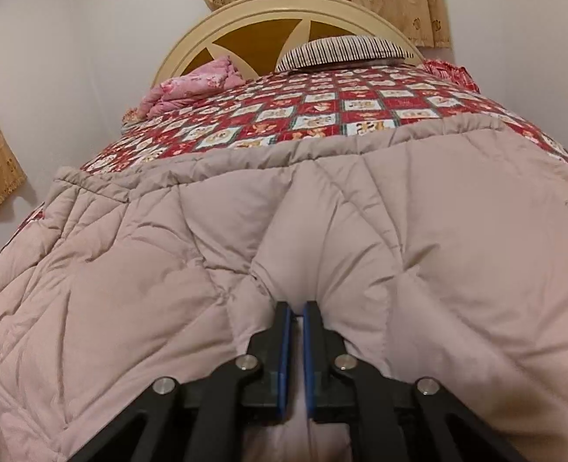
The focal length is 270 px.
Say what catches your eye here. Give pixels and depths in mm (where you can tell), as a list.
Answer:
- striped pillow (342, 47): 968 mm
- red-and-white checked bedspread (303, 116): 463 mm
- bunched pink floral cloth (199, 85): 1081 mm
- cream arched headboard (285, 11)

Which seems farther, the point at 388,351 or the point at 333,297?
the point at 333,297

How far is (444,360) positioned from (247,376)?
0.235 feet

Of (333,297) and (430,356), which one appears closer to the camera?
(430,356)

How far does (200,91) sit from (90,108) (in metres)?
1.172

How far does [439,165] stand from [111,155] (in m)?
0.949

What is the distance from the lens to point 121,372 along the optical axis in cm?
9.6

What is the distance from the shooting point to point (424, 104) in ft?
1.383

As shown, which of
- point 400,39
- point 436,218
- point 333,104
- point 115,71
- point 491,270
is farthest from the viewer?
point 115,71

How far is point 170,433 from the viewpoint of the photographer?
0.050m

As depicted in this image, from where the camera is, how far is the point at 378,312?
110 mm

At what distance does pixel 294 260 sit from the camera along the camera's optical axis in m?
0.143

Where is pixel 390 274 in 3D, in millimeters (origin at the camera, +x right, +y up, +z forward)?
(52, -21, 121)

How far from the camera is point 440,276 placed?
108 millimetres

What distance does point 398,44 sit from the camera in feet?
3.620

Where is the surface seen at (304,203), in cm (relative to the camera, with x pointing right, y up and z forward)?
(1.3, 1.8, 16.9)

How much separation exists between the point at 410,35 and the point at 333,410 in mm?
1665

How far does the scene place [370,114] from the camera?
408 millimetres
